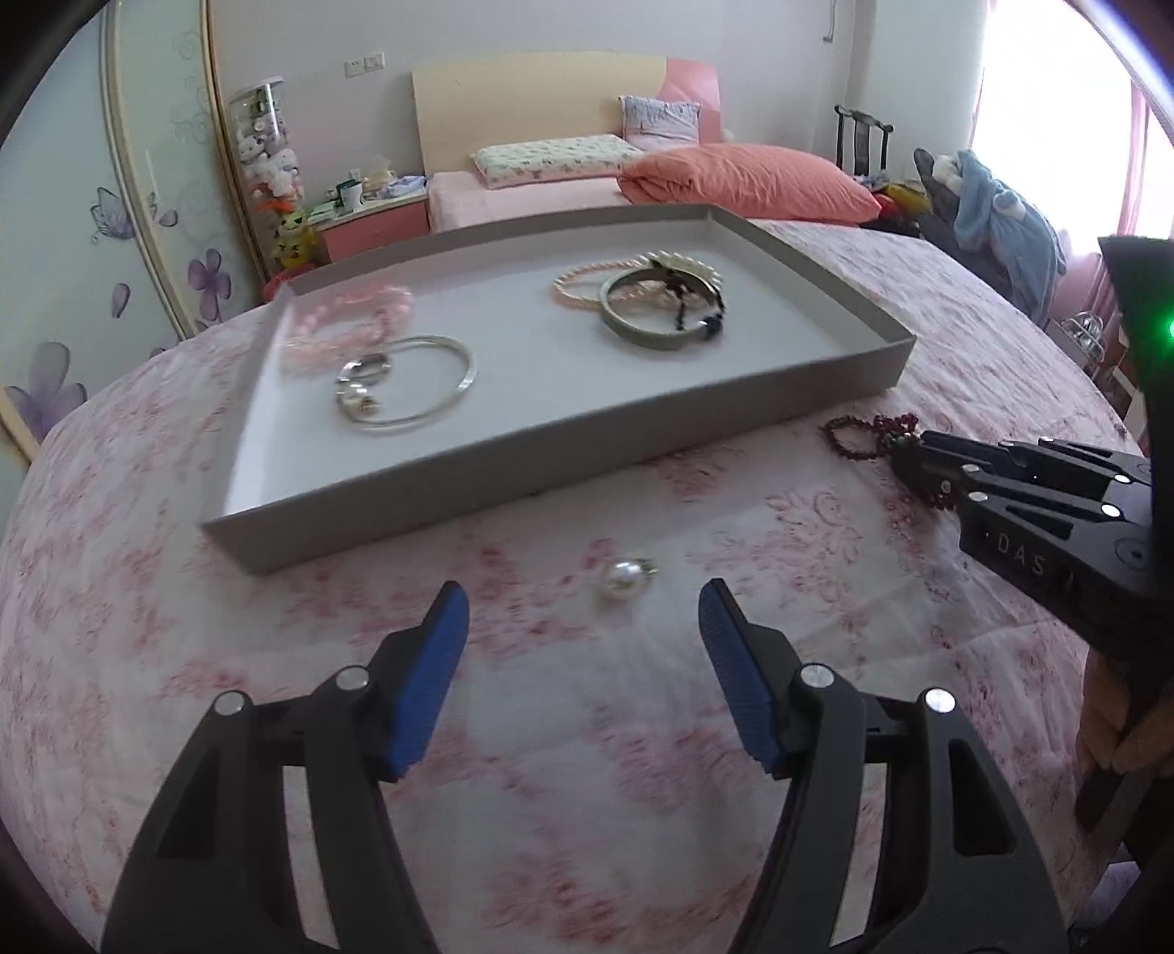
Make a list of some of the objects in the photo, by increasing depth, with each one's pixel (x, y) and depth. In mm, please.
1. silver bangle bracelet: [353, 397], 191 mm
2. pink bead bracelet: [380, 314], 229 mm
3. silver bangle bracelet: [680, 282], 233 mm
4. pearl bracelet: [673, 260], 279 mm
5. coral pink pillow: [748, 180], 937 mm
6. white patterned pillow: [598, 155], 1428 mm
7. pink nightstand: [380, 222], 1446 mm
8. white patterned pillow: [650, 125], 1594 mm

